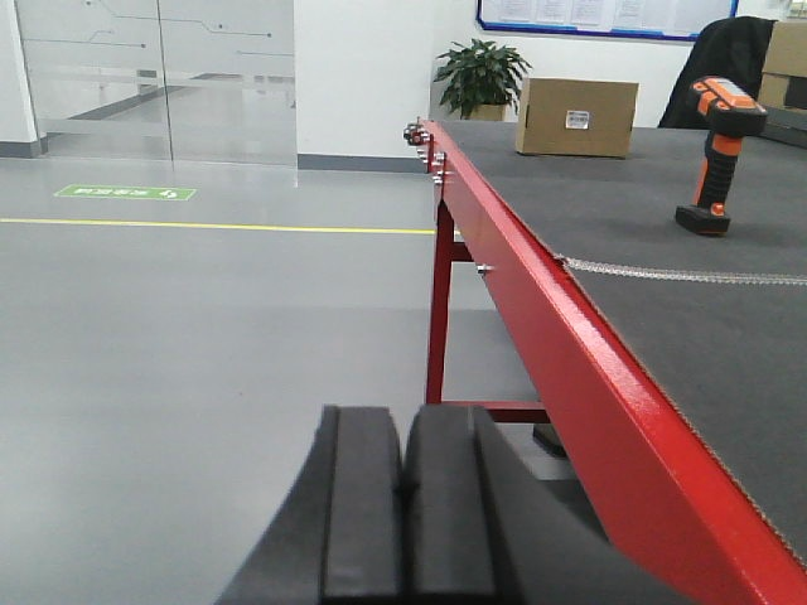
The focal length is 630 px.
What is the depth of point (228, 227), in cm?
349.6
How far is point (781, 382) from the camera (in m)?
0.488
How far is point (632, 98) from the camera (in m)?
1.214
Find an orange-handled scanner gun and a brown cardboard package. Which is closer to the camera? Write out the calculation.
Orange-handled scanner gun: pixel (729, 100), depth ≈ 80.9 cm
Brown cardboard package: pixel (568, 116), depth ≈ 110.2 cm
Depths: 80.9 < 110.2
Closer to the camera: orange-handled scanner gun
